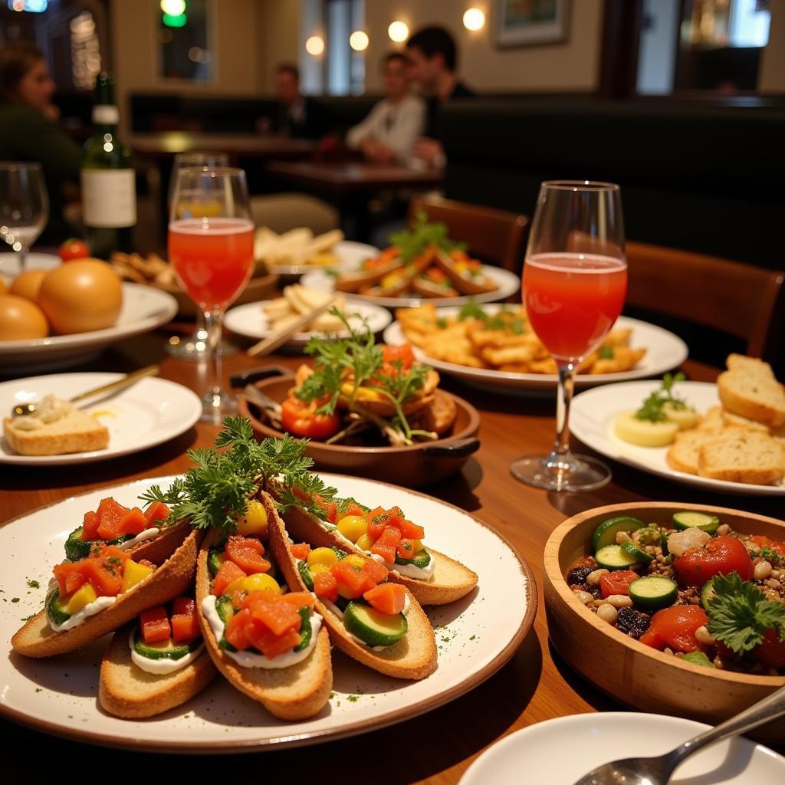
<question>Distance of the parsley sprig at (238, 478) from the lens? Give it in m.</question>
<answer>0.768m.</answer>
<question>Relative to the camera, is the white oval plate at (527, 383) nearer than the crusty bread slice at (422, 589)? (yes/no)</question>
<answer>No.</answer>
<question>What's the straight distance from the white oval plate at (527, 383) over to the crusty bread slice at (422, 589)? Give it in m.</question>
<answer>0.435m.</answer>
<question>Along the viewing direction, how far away is the point at (134, 464)? Give it in m.</question>
<answer>1.030m.</answer>
<question>I'd like the distance from the camera to the point at (346, 380). Give it in m.</question>
<answer>1.008m.</answer>
<question>Need the closer of the point at (387, 672) and the point at (491, 421) to the camera.</question>
<answer>The point at (387, 672).</answer>
